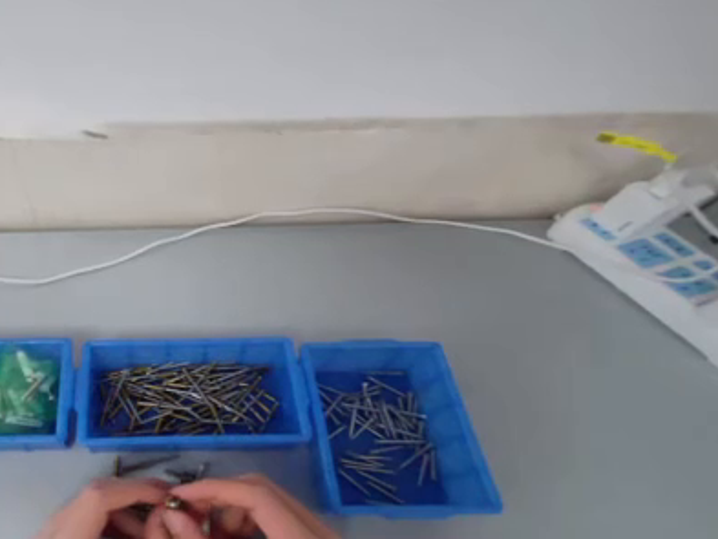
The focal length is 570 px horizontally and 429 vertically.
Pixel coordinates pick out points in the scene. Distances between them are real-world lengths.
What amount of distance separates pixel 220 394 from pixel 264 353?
0.050 metres

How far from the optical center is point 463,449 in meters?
0.386

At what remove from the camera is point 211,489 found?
0.284m

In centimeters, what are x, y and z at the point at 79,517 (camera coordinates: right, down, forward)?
(-13.0, 16.1, 24.1)

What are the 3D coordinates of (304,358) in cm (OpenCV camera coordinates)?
(-3.5, 7.9, 39.0)

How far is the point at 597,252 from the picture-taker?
0.590 m

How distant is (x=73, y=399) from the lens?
12.58 inches

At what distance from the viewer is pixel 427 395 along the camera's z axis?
1.411ft

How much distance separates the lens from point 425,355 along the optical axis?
1.418 feet

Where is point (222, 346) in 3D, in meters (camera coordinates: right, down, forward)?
(-0.093, 0.072, 0.398)

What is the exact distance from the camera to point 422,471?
1.311ft

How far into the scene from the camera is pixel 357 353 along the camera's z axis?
41.9cm

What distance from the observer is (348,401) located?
42.0 centimetres
